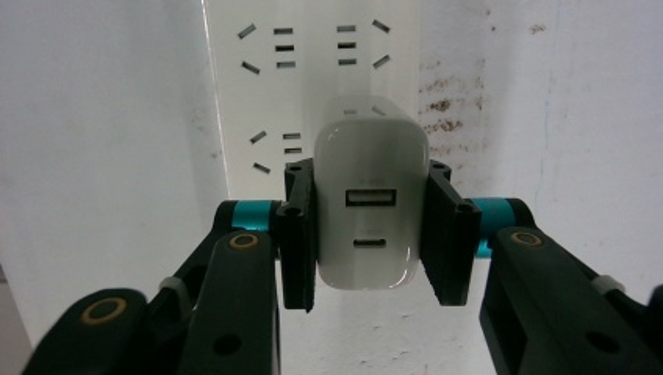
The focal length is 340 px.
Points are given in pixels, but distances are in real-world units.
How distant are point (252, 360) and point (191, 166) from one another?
148mm

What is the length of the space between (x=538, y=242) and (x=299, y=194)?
58 millimetres

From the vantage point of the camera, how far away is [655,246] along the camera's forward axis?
0.214 meters

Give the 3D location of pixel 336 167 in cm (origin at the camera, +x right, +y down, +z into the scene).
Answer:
(0.2, -0.5, 9.5)

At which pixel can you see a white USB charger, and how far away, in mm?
(371, 211), 99 mm

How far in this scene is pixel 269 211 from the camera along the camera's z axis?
93 mm

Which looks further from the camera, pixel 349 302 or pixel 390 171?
pixel 349 302

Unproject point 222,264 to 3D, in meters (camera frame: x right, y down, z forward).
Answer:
(-0.021, 0.015, 0.066)

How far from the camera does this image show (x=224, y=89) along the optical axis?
141 mm

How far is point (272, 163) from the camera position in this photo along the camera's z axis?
0.495ft

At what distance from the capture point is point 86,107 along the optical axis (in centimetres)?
16.4

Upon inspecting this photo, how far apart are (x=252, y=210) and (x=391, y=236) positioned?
4.2cm

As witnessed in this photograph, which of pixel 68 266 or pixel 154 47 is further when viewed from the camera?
pixel 68 266

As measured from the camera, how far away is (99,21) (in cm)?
15.3

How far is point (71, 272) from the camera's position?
18.8 centimetres

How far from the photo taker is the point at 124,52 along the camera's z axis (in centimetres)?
15.8

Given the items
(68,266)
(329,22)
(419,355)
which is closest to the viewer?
(329,22)

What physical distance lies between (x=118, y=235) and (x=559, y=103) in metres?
0.250
